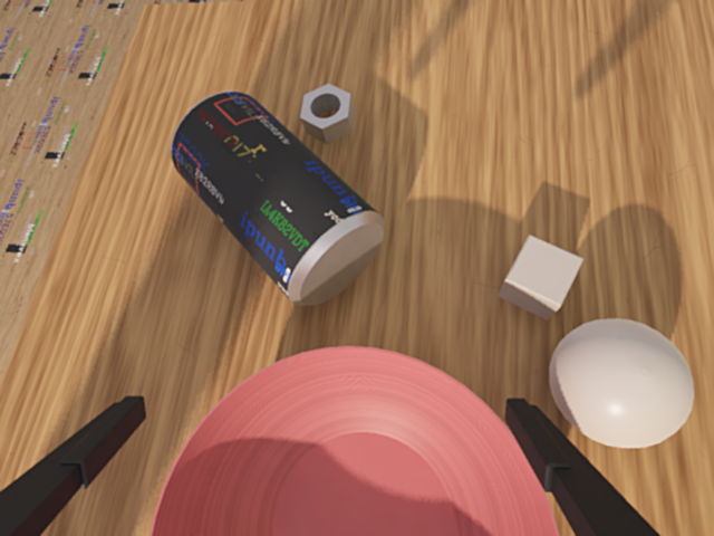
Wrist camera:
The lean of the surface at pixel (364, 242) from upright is 0 degrees.
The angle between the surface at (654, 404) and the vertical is 65 degrees.
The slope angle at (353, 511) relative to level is 0 degrees.
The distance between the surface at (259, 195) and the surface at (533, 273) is 14.3 cm.
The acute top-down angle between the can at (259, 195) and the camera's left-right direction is 48 degrees.
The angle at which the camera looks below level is 68 degrees.
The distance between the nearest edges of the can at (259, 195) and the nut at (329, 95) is 2.0 cm.
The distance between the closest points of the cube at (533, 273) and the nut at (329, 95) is 13.8 cm.
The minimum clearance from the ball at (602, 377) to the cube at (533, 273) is 1.2 cm.
